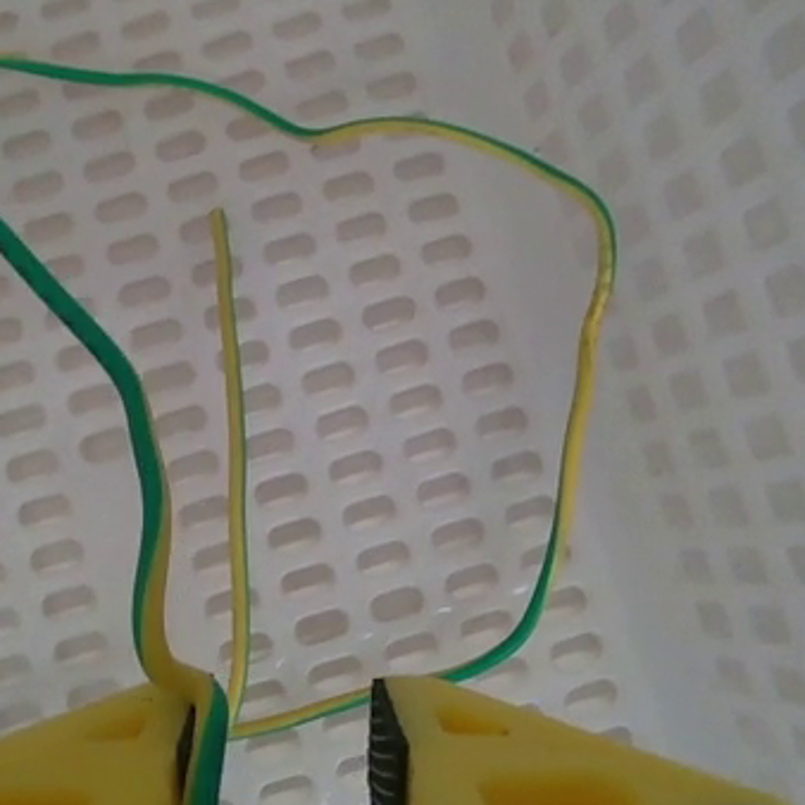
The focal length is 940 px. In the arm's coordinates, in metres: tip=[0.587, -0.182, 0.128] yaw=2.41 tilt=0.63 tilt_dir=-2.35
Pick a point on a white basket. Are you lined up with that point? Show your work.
White basket: pixel (756, 15)
Spot straight below the gripper: (279, 635)
Error right in the image ≈ 0.071 m
Error up in the image ≈ 0.093 m
Image right, in the arm's axes = (cos(yaw), sin(yaw)) = (cos(2.41), sin(2.41)) = (-0.744, 0.668)
Image up, in the arm's axes = (-sin(yaw), cos(yaw)) = (-0.668, -0.744)
Move = error right × image right + error up × image up = 0.071 × (-0.744, 0.668) + 0.093 × (-0.668, -0.744) = (-0.115, -0.022) m
Goal = tip + move = (0.587, -0.182) + (-0.115, -0.022) = (0.472, -0.204) m
Distance to move = √((-0.115)² + (-0.022)²) = 0.117 m
Lined up (within 0.02 m)? 0.117 ≥ 0.02, so no
